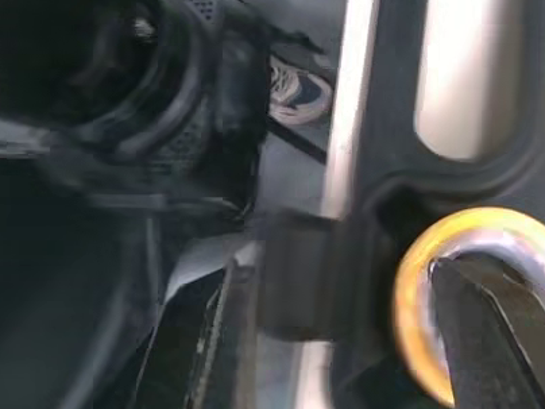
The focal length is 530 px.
Tell me the distance between the camera and point (462, 336). In millimeters, please. A rough figure will do. Answer: 84 mm
Distance from point (327, 220) to point (374, 358) (millimeters)? A rough figure will do. Answer: 38 mm
Distance of point (327, 220) from the lens (millimeters)? A rough figure will do. Answer: 129 mm
How far is point (405, 81) from where the picture was taken (millimeters)? A rough figure will do. Answer: 143 mm
Out of point (220, 338) and point (358, 265), which is closer in? Answer: point (220, 338)
How far is it from point (521, 174) over to point (462, 336) (millimeters)? A rough figure will do. Answer: 63 mm
What is the direct line distance between point (405, 81) and point (358, 265) (millimeters)? A rough figure will do. Answer: 52 mm
